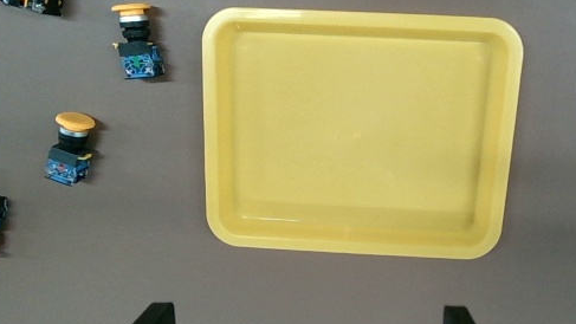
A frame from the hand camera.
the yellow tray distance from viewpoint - 52.3 cm.
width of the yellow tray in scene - 33.6 cm.
